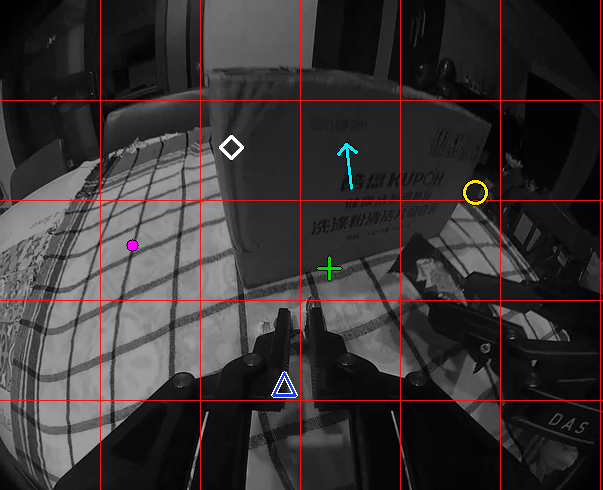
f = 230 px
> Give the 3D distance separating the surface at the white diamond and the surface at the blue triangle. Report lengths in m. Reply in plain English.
About 0.101 meters, straight-line.
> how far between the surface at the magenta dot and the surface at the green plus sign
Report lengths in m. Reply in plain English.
It's about 0.211 meters.
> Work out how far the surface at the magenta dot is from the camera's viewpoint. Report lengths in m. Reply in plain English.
Depth: 0.207 meters.
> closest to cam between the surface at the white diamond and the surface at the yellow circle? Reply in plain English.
The surface at the white diamond, I think.
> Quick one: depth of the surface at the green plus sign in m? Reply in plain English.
Roughly 0.204 meters from the viewpoint.
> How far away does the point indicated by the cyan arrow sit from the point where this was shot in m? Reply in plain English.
I'd say 0.113 meters.
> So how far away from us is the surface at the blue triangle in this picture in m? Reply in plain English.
About 0.071 meters.
